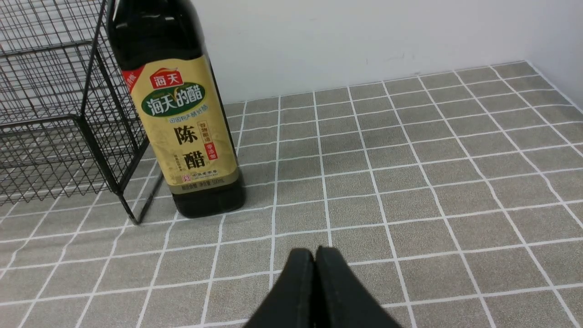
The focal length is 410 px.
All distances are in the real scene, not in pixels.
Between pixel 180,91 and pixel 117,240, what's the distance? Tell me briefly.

Straight line: 6.4 inches.

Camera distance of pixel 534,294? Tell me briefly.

Depth: 11.4 inches.

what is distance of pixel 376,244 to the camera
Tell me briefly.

Depth: 13.5 inches.

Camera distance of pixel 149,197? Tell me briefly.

Estimated at 16.8 inches.

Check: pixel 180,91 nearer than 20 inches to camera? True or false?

true

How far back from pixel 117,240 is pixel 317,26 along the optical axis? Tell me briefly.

By about 6.0 inches.

